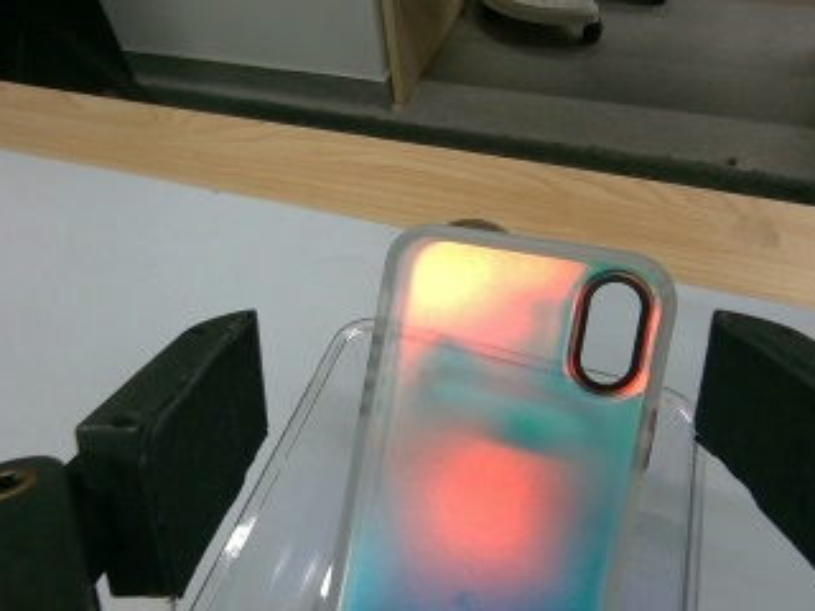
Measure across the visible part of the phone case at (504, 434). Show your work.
Physical size ≈ 7.3 cm
Edge pixels: (363, 410), (644, 458)
Size in the image = sqrt((644 - 363)^2 + (458 - 410)^2) = 285 px
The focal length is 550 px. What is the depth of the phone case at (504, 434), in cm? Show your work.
Depth = focal length * physical size / size in the image = 550 * 7.3 / 285 = 14.1 cm
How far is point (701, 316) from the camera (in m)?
0.24
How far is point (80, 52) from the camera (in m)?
1.26
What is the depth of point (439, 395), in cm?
14.8
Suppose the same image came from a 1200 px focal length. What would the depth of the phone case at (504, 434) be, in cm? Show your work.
Depth = focal length * physical size / size in the image = 1200 * 7.3 / 285 = 30.7 cm
